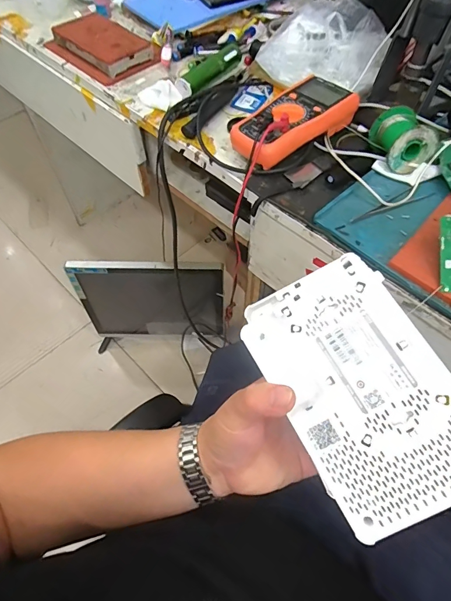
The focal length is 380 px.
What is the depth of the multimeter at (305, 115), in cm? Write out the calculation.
Edge pixels: (241, 156), (355, 92)
True size parallel to the image plane ≈ 18.3 cm
Size in pixels = √((355 - 241)² + (156 - 92)²) = 131 px
Distance = focal length × true size / size in pixels = 380 × 18.3 / 131 = 53.1 cm
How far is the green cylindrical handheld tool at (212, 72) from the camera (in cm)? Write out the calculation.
Edge pixels: (178, 90), (240, 49)
True size parallel to the image plane ≈ 12.5 cm
Size in pixels = √((240 - 178)² + (90 - 49)²) = 74 px
Distance = focal length × true size / size in pixels = 380 × 12.5 / 74 = 64.2 cm
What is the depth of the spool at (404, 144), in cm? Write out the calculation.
Edge pixels: (383, 111), (422, 163)
True size parallel to the image plane ≈ 8.6 cm
Size in pixels = √((422 - 383)² + (163 - 111)²) = 65 px
Distance = focal length × true size / size in pixels = 380 × 8.6 / 65 = 50.3 cm
